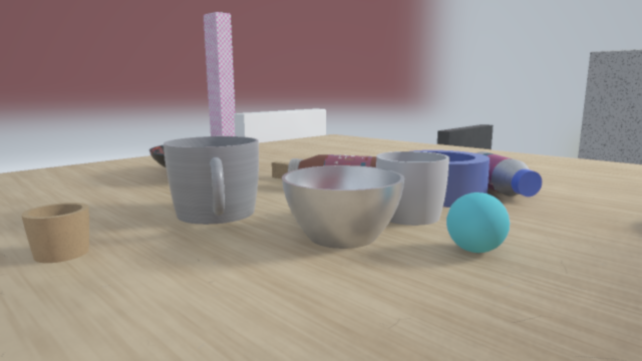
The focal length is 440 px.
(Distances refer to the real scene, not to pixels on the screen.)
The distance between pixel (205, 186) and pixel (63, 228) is 0.122 meters.
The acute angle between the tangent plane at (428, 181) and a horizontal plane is 88°.
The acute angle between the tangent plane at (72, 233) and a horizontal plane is 84°.
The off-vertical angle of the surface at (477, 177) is 0°.
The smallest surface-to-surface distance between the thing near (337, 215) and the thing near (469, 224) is 0.040 meters.
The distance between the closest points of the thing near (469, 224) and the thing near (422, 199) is 0.045 meters.
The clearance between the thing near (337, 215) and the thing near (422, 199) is 0.006 meters.
